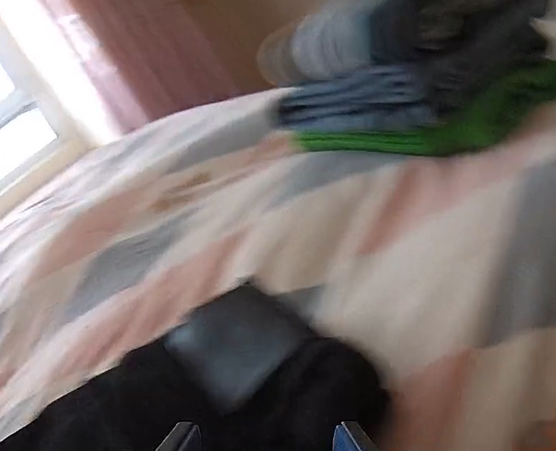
| camera range to point 8,154 | 2.68 meters. |
| point 465,266 → point 147,156 length | 0.88 meters. |
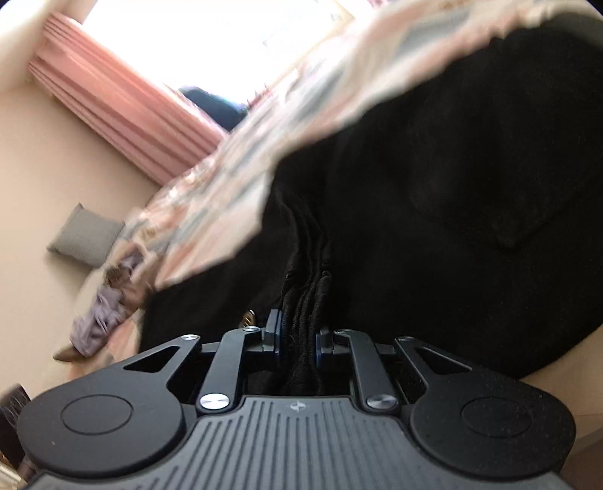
| camera range to point 136,309 | 0.69 meters. |
| point 296,177 → point 136,309 length | 0.72 meters. |
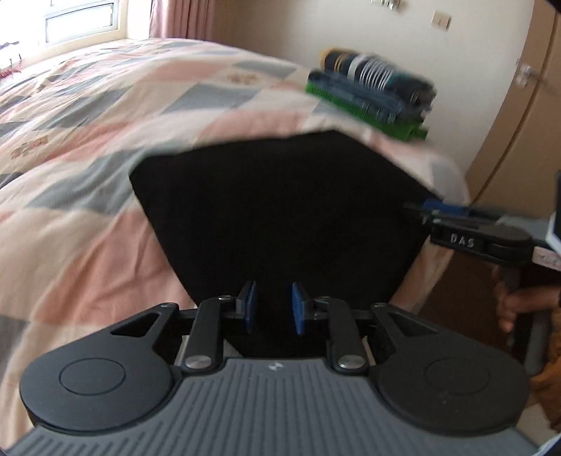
| camera range to point 317,14 | 1.33 meters. |
| point 347,30 → point 132,302 length | 1.77 meters. |
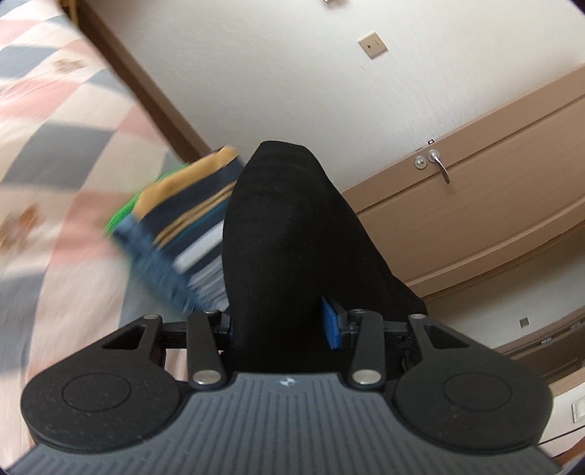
| camera range to point 481,83 | 0.82 meters. |
| point 487,312 → point 259,72 length | 1.99 meters. |
